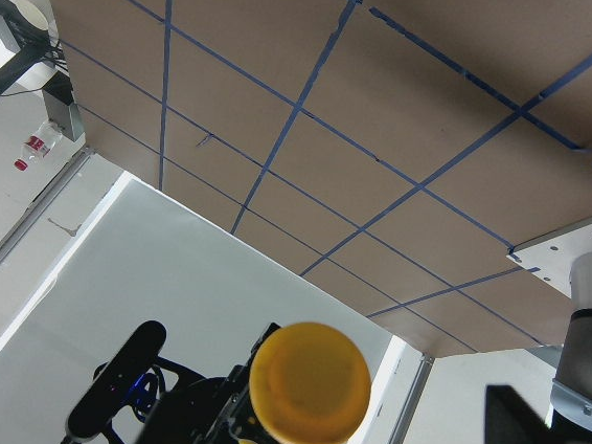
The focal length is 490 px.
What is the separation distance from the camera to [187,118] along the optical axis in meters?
0.97

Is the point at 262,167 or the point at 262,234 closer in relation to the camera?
the point at 262,167

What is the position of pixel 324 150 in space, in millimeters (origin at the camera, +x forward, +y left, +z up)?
(846, -50, 125)

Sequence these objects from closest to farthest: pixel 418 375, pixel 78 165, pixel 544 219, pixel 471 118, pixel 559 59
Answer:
pixel 559 59 < pixel 471 118 < pixel 544 219 < pixel 78 165 < pixel 418 375

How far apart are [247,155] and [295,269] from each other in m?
0.52

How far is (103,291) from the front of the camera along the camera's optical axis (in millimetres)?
2340

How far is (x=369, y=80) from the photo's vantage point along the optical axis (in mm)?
656

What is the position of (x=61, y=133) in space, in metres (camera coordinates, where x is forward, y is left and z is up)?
(1.401, 0.676, 0.255)

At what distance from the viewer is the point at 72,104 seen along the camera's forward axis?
1.25 m

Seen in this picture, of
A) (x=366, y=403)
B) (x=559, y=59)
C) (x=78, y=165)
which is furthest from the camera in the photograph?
(x=78, y=165)

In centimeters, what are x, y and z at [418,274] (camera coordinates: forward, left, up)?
(106.9, -27.1, -11.6)

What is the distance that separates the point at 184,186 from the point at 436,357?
2.979ft

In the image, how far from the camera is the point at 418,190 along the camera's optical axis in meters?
0.81

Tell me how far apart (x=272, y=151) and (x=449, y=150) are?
354 millimetres

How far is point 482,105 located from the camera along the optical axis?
0.60m

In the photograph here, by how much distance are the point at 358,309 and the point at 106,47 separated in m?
0.97

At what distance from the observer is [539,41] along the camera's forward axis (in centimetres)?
50.0

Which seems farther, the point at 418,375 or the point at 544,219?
the point at 418,375

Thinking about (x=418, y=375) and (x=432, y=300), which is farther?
(x=418, y=375)

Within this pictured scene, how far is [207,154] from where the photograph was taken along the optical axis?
1.06 meters

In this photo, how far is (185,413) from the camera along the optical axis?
0.463 ft

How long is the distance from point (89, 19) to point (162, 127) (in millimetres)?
269

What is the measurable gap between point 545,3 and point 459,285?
0.66 m
